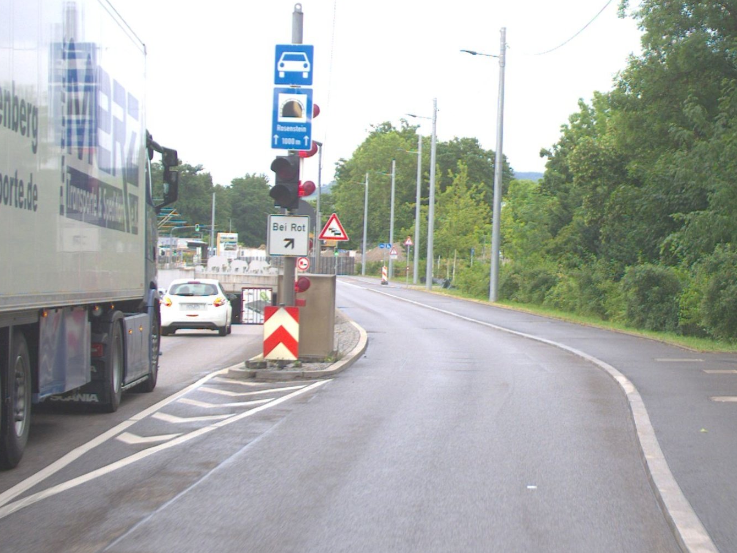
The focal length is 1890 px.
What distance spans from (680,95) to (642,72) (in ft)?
4.59

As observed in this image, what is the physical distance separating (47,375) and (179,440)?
2255 millimetres

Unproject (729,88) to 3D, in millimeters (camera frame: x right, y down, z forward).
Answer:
(10682, -5519, 55608)

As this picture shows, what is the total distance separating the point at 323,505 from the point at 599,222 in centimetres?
6799

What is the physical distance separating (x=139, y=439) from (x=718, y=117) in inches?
1343

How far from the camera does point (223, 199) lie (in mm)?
27328

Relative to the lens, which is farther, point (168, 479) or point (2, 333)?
point (168, 479)

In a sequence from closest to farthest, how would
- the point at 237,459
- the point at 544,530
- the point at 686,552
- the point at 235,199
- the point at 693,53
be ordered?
the point at 686,552, the point at 544,530, the point at 237,459, the point at 235,199, the point at 693,53

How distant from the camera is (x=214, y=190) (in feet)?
89.4

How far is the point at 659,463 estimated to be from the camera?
14.8 m

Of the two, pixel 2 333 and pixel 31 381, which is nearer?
pixel 2 333

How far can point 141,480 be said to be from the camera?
13.5 m

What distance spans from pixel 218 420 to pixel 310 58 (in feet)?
31.5

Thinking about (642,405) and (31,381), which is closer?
(31,381)

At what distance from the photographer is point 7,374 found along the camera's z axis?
41.4 feet

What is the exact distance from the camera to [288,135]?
89.2 ft

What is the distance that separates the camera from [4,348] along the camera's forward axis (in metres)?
12.5

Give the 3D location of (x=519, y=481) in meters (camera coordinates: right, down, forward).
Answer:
(1.10, 1.48, 13.64)

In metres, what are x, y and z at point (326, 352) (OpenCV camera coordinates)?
(-0.66, 1.19, 29.78)

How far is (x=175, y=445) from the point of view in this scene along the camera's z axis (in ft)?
52.1

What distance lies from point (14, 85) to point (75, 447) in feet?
14.1

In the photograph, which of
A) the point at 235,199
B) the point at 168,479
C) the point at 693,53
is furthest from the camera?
the point at 693,53

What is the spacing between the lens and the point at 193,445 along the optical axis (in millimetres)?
16074
